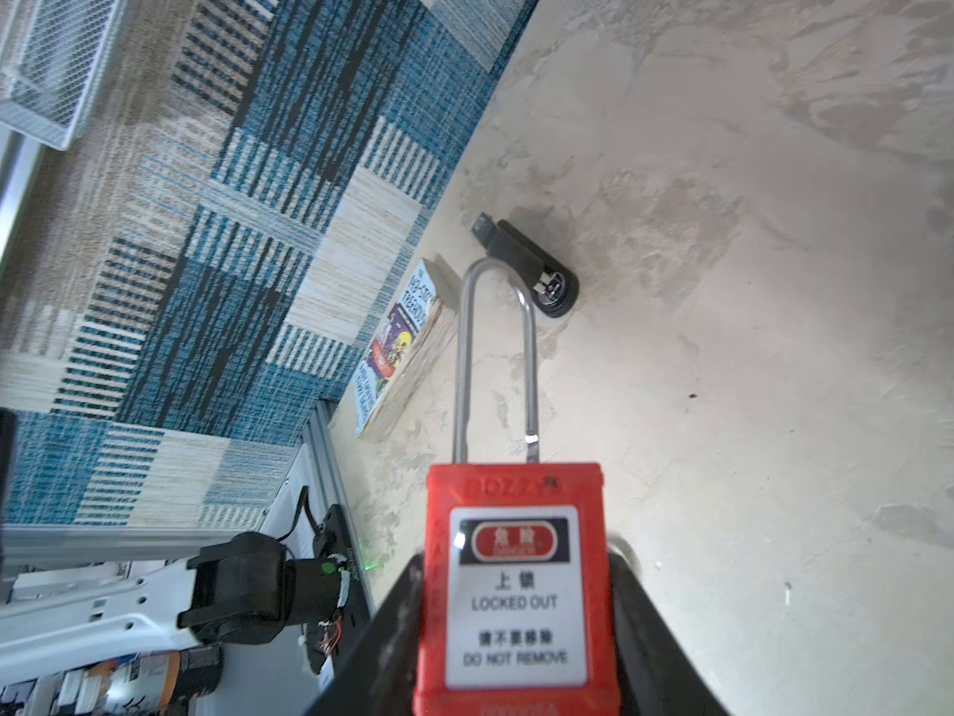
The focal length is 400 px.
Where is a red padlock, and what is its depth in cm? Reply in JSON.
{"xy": [518, 647], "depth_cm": 7.9}
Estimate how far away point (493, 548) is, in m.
0.084
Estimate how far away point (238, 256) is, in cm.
55.7
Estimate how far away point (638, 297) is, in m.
0.303
